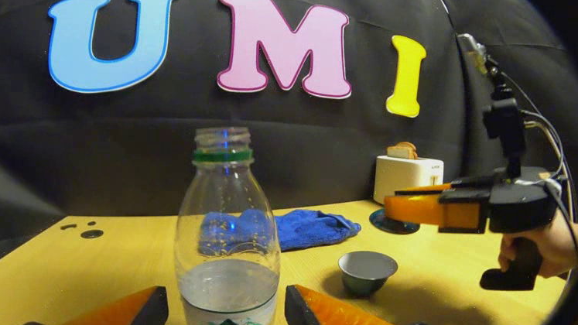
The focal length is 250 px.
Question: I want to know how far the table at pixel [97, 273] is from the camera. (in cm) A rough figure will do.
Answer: roughly 25 cm

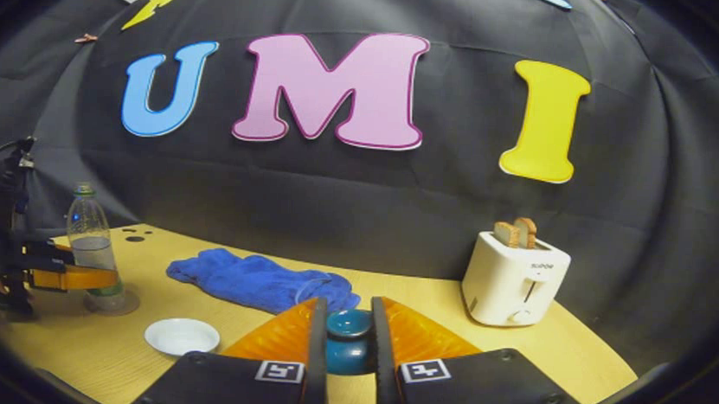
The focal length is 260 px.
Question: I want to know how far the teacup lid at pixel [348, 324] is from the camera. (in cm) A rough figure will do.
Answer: roughly 11 cm

